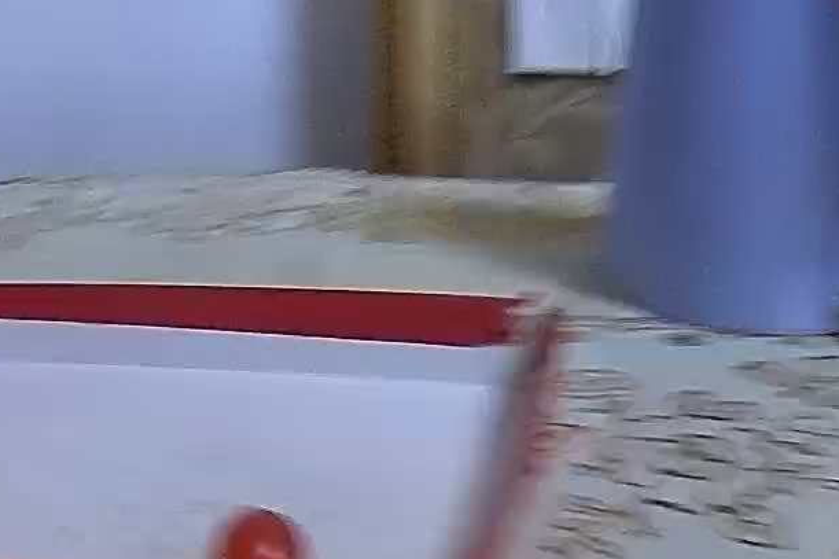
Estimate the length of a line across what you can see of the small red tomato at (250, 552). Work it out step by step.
Real size: about 2.2 cm
Edge pixels: (217, 552), (301, 552)
Size in the image = 301 - 217 = 84 px
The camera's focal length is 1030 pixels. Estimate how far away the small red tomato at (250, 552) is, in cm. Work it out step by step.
Depth = focal length * real size / size in the image = 1030 * 2.2 / 84 = 27.0 cm
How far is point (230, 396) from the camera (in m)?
0.371
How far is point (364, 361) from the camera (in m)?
0.382
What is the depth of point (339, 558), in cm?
28.4
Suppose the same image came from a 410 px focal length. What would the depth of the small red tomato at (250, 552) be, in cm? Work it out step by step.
Depth = focal length * real size / size in the image = 410 * 2.2 / 84 = 10.7 cm
